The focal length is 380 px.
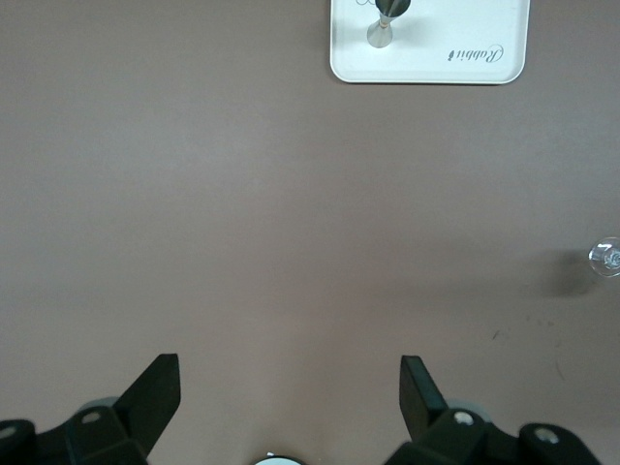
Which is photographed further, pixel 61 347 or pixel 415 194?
pixel 61 347

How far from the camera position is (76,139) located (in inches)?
24.93

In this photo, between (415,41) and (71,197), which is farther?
(71,197)

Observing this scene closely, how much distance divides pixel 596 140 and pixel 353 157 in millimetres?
401

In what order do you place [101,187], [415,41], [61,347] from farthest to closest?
[61,347] > [101,187] > [415,41]

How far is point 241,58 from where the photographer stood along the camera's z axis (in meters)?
0.609

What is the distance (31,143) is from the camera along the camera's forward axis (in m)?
0.636

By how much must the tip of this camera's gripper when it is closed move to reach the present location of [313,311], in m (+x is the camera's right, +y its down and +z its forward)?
(0.011, 0.070, 0.499)

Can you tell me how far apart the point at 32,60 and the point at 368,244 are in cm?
63.8

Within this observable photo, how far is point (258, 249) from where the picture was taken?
0.651 m

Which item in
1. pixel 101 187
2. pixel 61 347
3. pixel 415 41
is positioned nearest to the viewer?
pixel 415 41

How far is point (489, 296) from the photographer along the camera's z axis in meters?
0.652

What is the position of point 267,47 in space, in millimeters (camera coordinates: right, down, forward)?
(-73, -306, 606)

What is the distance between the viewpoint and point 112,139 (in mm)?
632

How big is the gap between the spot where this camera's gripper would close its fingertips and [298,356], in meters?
0.533

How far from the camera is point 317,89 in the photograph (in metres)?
0.613

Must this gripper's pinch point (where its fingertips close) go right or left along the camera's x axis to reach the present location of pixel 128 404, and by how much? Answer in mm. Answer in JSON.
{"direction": "left", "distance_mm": 47}

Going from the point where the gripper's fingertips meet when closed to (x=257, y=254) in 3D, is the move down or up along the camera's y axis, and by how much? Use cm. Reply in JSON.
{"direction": "up", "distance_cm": 3.2}

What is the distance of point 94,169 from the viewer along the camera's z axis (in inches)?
25.16

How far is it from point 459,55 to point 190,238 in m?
0.539

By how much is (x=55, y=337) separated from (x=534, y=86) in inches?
36.93

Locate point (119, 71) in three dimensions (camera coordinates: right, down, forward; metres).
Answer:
(-0.320, -0.274, 0.616)

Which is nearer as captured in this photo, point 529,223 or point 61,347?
point 529,223

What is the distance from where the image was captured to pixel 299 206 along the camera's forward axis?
0.639 metres

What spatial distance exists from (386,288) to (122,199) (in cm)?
48.2

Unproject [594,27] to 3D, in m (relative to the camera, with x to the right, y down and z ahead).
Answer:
(0.444, -0.330, 0.590)

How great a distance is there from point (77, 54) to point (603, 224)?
0.925 m
